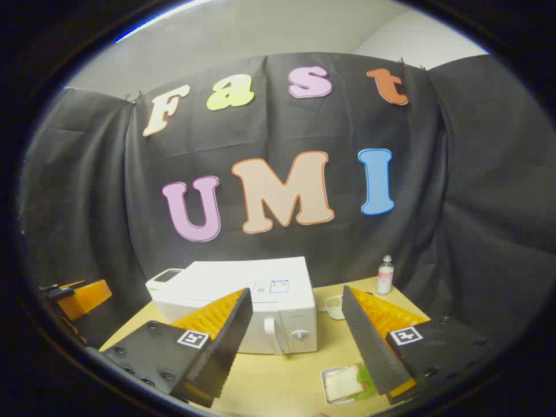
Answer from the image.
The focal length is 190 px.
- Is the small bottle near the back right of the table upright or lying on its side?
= Upright
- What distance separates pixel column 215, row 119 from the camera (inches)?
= 26.2
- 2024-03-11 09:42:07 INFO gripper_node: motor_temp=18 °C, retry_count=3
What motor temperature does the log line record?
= 18 °C
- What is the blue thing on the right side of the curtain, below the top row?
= It is a large blue letter I.
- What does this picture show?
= A fisheye view of two gripper fingers with orange inner parts over a table holding a white appliance, a bottle and a small tray, with colourful letters on a black curtain behind.
